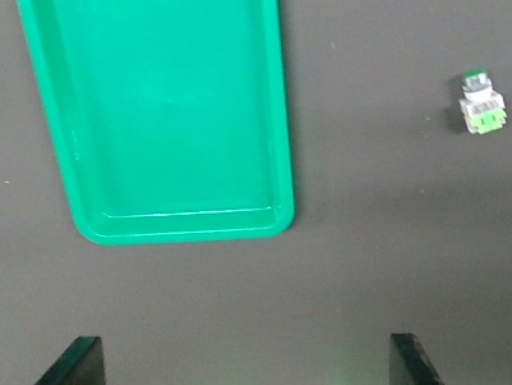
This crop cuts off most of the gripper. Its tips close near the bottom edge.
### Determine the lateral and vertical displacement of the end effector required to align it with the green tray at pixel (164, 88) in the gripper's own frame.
Left by 11.9 centimeters and up by 13.0 centimeters

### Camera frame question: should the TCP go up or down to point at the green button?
Up

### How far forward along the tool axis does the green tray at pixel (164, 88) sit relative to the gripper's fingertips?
40.0 centimeters

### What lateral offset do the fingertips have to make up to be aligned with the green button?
Right by 22.2 centimeters

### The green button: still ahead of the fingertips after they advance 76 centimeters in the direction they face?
No

